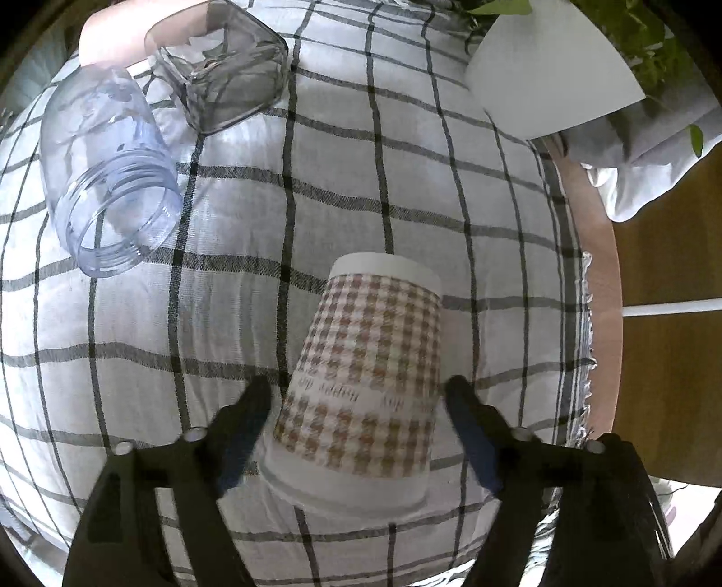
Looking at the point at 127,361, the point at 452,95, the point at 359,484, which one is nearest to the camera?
the point at 359,484

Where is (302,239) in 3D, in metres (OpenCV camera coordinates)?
(-0.029, -0.035, 0.142)

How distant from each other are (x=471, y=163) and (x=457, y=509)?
0.27 meters

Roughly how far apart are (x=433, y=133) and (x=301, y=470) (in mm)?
221

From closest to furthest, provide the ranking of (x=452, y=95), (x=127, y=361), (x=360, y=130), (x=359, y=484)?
(x=359, y=484)
(x=127, y=361)
(x=360, y=130)
(x=452, y=95)

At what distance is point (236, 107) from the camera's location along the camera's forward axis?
11.6 cm

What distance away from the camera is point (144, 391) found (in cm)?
10.9

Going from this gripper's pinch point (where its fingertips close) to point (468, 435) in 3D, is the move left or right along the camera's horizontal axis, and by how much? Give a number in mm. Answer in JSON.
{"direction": "right", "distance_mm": 39}

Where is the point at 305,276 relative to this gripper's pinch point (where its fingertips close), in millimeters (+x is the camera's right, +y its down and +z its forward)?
(-27, -50, 10)

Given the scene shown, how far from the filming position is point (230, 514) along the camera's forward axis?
0.380ft

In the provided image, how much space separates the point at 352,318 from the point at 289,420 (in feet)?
0.14

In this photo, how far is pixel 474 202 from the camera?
0.590ft

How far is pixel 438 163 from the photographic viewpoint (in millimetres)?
173

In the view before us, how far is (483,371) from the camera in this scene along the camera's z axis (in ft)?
0.56

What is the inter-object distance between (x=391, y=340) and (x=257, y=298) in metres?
0.07

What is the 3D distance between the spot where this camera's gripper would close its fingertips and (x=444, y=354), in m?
0.06

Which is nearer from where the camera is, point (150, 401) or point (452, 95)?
point (150, 401)

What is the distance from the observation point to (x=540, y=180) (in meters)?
0.21

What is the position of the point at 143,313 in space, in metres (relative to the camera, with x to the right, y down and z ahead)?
(-0.111, 0.004, 0.112)

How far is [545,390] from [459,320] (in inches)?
4.80

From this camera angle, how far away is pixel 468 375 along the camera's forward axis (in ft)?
0.55

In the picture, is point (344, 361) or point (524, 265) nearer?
point (344, 361)

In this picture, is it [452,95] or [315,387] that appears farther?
[452,95]

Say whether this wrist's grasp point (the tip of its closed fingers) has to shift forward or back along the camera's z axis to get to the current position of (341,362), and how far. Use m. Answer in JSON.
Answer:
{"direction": "back", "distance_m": 0.038}

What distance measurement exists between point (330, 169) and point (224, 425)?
0.466 feet

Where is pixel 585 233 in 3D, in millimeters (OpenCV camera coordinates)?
(279, -89, 245)

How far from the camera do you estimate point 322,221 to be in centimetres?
14.5
